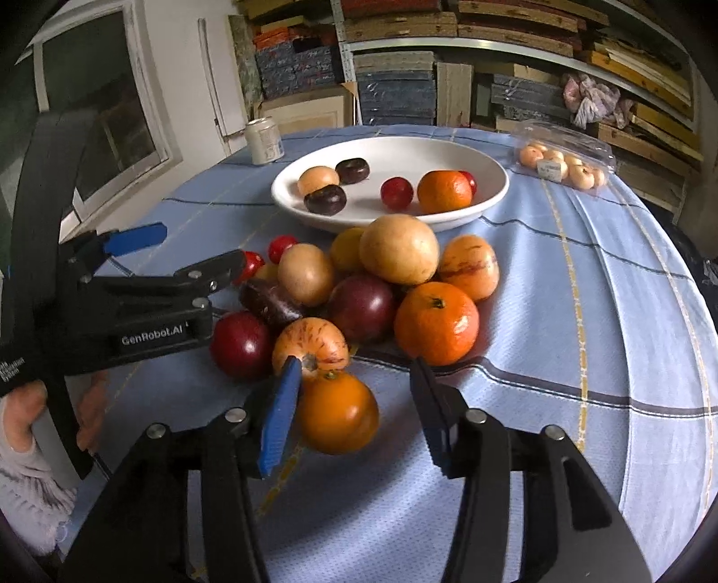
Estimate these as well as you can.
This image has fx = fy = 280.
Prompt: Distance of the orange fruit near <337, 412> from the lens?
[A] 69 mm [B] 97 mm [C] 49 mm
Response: B

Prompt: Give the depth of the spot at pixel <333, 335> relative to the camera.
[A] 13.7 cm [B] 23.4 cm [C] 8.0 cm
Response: A

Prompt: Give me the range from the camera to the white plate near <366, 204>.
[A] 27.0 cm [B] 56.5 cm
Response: A

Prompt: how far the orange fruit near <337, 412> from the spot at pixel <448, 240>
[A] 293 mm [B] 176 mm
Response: B

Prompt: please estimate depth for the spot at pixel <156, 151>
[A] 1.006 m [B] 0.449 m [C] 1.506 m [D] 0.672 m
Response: A

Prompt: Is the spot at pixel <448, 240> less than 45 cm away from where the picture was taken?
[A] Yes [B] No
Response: A

